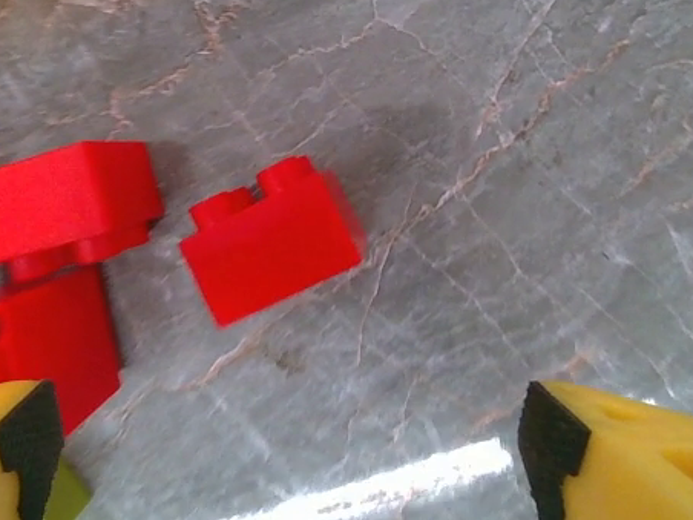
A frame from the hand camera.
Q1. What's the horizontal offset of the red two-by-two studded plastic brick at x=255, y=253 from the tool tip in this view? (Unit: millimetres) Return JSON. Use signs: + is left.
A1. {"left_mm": 6}

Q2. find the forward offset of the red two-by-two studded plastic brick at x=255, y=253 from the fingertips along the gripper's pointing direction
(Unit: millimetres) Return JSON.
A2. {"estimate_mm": 30}

